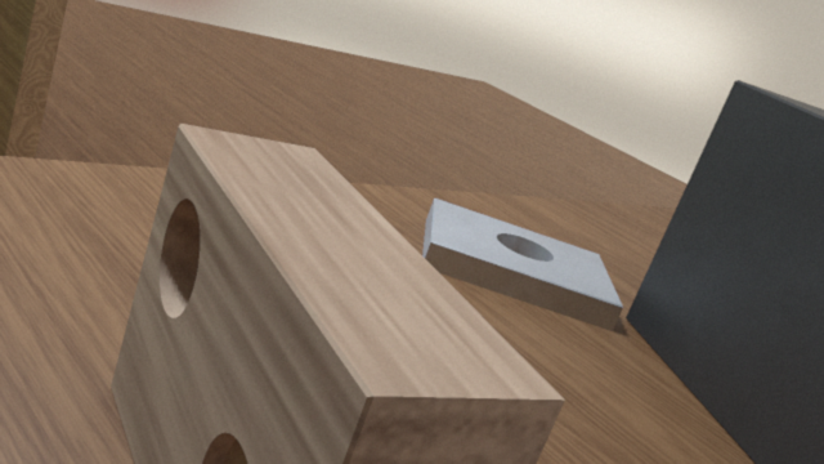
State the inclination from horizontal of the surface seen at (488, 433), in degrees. 90 degrees
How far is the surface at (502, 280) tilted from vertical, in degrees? 0 degrees
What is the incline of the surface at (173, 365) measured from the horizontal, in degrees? 90 degrees
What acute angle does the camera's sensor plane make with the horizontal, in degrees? 72 degrees
